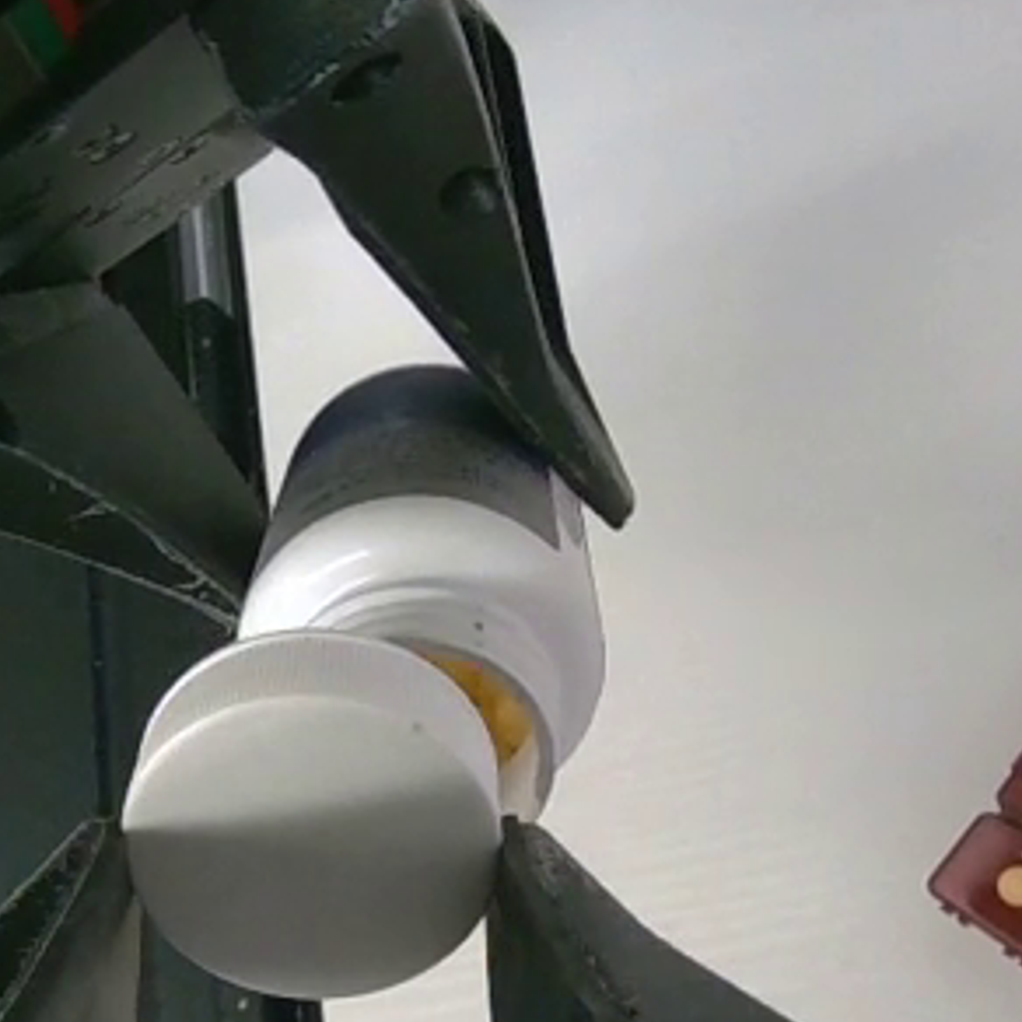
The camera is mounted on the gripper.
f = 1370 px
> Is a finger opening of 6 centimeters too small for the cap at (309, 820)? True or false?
false
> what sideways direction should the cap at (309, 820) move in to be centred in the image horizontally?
right
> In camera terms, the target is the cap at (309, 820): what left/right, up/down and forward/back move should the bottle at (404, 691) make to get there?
0.9 centimeters to the left, then 1.3 centimeters down, then 0.3 centimeters forward
